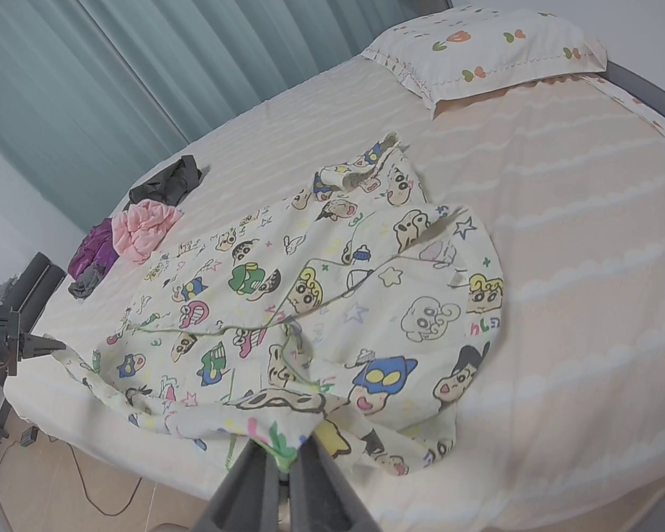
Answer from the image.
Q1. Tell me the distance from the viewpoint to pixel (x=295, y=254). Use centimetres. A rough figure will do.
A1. 33cm.

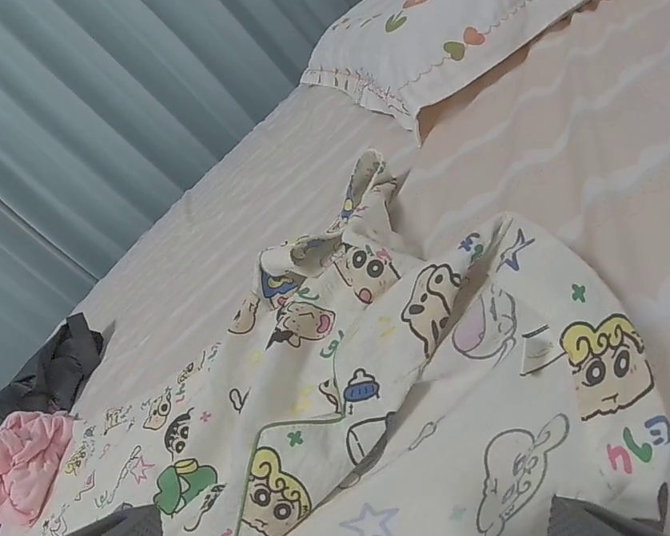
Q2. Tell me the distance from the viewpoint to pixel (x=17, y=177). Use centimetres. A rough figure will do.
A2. 138cm.

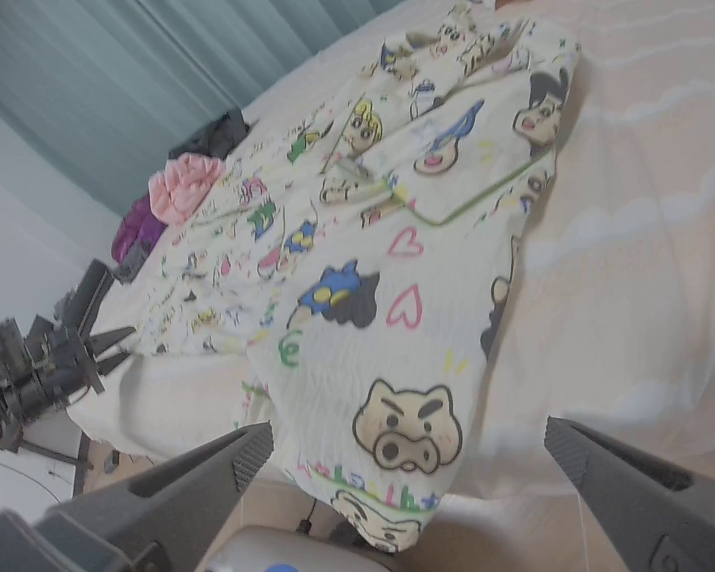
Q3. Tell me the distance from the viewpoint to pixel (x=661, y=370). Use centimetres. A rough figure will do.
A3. 7cm.

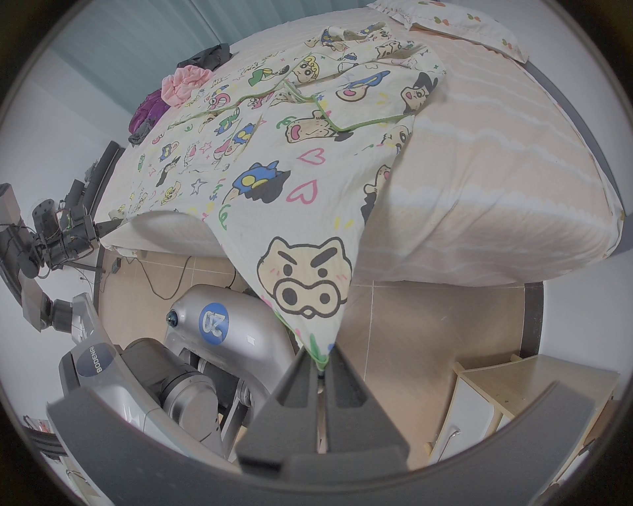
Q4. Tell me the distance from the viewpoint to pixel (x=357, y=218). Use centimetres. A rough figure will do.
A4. 9cm.

